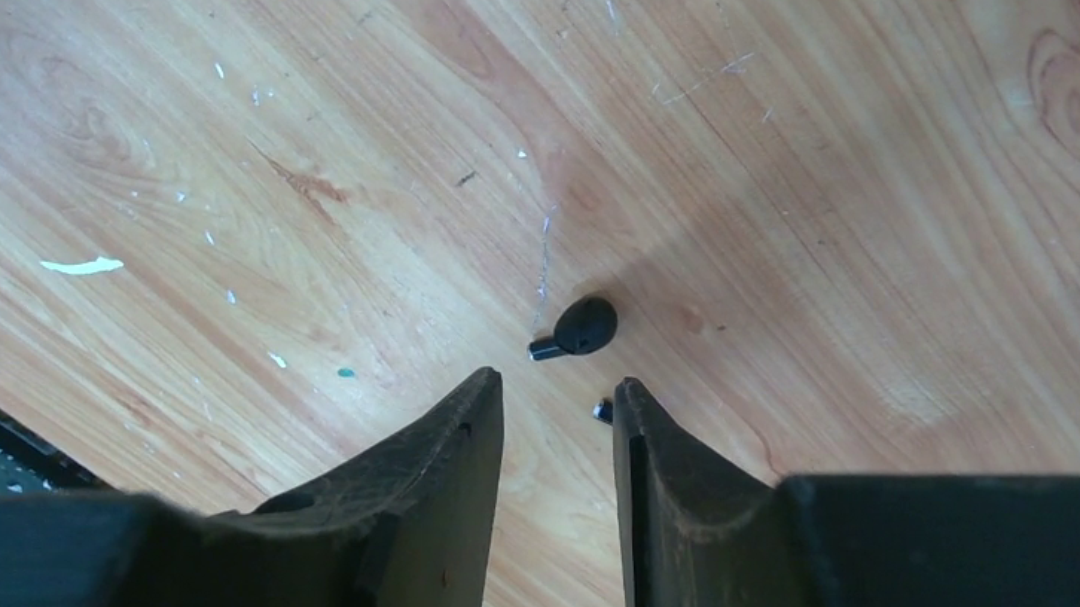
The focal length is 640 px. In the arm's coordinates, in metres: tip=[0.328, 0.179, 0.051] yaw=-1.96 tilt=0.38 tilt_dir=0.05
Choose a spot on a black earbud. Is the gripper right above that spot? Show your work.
Black earbud: pixel (585, 326)
Spot straight below the gripper: (577, 320)
Offset right in the image ≈ 0.003 m
Offset up in the image ≈ -0.002 m
Image right, in the arm's axes = (cos(yaw), sin(yaw)) = (cos(-1.96), sin(-1.96)) = (-0.379, -0.925)
Image up, in the arm's axes = (-sin(yaw), cos(yaw)) = (0.925, -0.379)
Move = offset right × image right + offset up × image up = 0.003 × (-0.379, -0.925) + (-0.002) × (0.925, -0.379) = (-0.003, -0.002) m
New position = tip + move = (0.328, 0.179) + (-0.003, -0.002) = (0.325, 0.177) m
Length of the move = √((-0.003)² + (-0.002)²) = 0.004 m
Lined up (within 0.02 m)? 0.004 < 0.02, so yes
